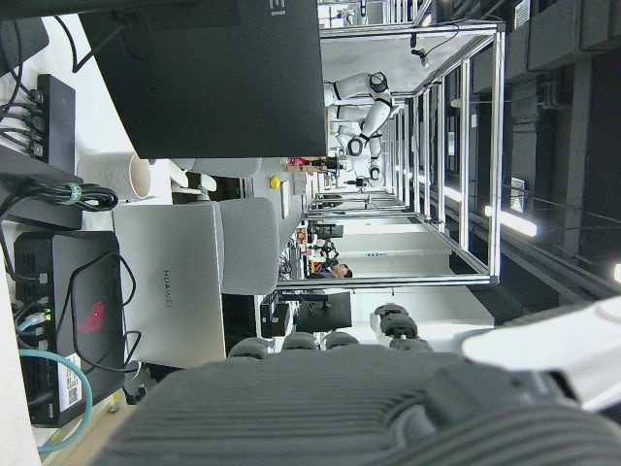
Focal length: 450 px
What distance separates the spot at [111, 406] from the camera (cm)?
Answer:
Looks like 78.6cm.
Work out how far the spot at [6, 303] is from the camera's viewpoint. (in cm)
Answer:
Looks like 48.4cm.
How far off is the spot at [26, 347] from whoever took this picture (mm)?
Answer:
It's roughly 604mm from the lens.
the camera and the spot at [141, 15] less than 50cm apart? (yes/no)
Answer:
No
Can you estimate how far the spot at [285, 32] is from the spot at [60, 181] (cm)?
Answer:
About 36.5cm, straight-line.
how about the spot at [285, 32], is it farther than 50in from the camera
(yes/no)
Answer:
No
